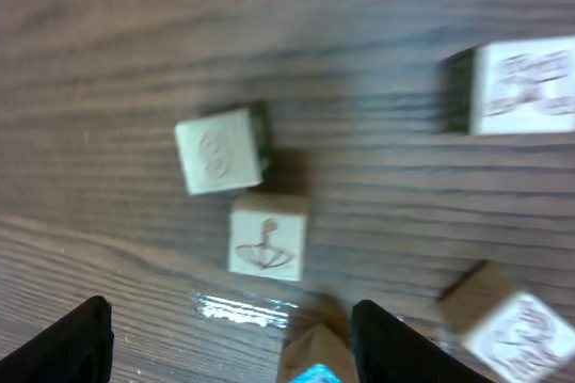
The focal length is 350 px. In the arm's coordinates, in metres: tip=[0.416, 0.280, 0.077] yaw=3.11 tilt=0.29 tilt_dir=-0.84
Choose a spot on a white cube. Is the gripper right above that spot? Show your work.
White cube: at (268, 213)
Going straight down, the gripper lands at: (265, 246)
Gap right in the picture ≈ 0.001 m
Gap up in the picture ≈ 0.014 m
Picture right, in the arm's axes = (cos(yaw), sin(yaw)) = (cos(3.11), sin(3.11)) = (-1.000, 0.032)
Picture up, in the arm's axes = (-sin(yaw), cos(yaw)) = (-0.032, -1.000)
Move = gap right × picture right + gap up × picture up = 0.001 × (-1.000, 0.032) + 0.014 × (-0.032, -1.000) = (-0.001, -0.014) m
Target = tip + move = (0.416, 0.280) + (-0.001, -0.014) = (0.415, 0.266) m
Length of the move = √((-0.001)² + (-0.014)²) = 0.014 m
Lined up (within 0.02 m)? 0.014 < 0.02, so yes
